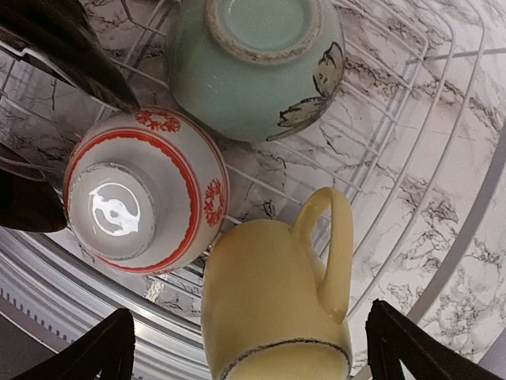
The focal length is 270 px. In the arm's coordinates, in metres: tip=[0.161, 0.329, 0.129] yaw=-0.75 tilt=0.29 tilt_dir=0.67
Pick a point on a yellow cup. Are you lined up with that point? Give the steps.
Yellow cup: pixel (274, 324)
Spot straight below the gripper: (248, 309)
Error right in the picture ≈ 0.010 m
Error up in the picture ≈ -0.002 m
Picture right, in the arm's axes = (cos(yaw), sin(yaw)) = (cos(-0.75), sin(-0.75)) = (0.732, -0.682)
Picture up, in the arm's axes = (-sin(yaw), cos(yaw)) = (0.682, 0.732)
Move = error right · picture right + error up · picture up = 0.010 · (0.732, -0.682) + (-0.002) · (0.682, 0.732) = (0.006, -0.008) m
Goal = tip + move = (0.161, 0.329) + (0.006, -0.008) = (0.167, 0.321) m
Length of the move = √(0.006² + (-0.008)²) = 0.010 m
Lined up (within 0.02 m)? 0.010 < 0.02, so yes
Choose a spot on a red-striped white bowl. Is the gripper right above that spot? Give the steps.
Red-striped white bowl: pixel (146, 178)
Spot straight below the gripper: (248, 309)
Error right in the picture ≈ -0.043 m
Error up in the picture ≈ 0.052 m
Picture right, in the arm's axes = (cos(yaw), sin(yaw)) = (cos(-0.75), sin(-0.75)) = (0.732, -0.682)
Picture up, in the arm's axes = (-sin(yaw), cos(yaw)) = (0.682, 0.732)
Move = error right · picture right + error up · picture up = -0.043 · (0.732, -0.682) + 0.052 · (0.682, 0.732) = (0.004, 0.067) m
Goal = tip + move = (0.161, 0.329) + (0.004, 0.067) = (0.165, 0.396) m
Length of the move = √(0.004² + 0.067²) = 0.067 m
Lined up (within 0.02 m)? 0.067 ≥ 0.02, so no
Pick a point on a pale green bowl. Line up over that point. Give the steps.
Pale green bowl: pixel (255, 66)
Spot straight below the gripper: (248, 309)
Error right in the picture ≈ 0.006 m
Error up in the picture ≈ 0.101 m
Picture right, in the arm's axes = (cos(yaw), sin(yaw)) = (cos(-0.75), sin(-0.75)) = (0.732, -0.682)
Picture up, in the arm's axes = (-sin(yaw), cos(yaw)) = (0.682, 0.732)
Move = error right · picture right + error up · picture up = 0.006 · (0.732, -0.682) + 0.101 · (0.682, 0.732) = (0.073, 0.070) m
Goal = tip + move = (0.161, 0.329) + (0.073, 0.070) = (0.234, 0.399) m
Length of the move = √(0.073² + 0.070²) = 0.101 m
Lined up already (within 0.02 m)? 0.101 ≥ 0.02, so no
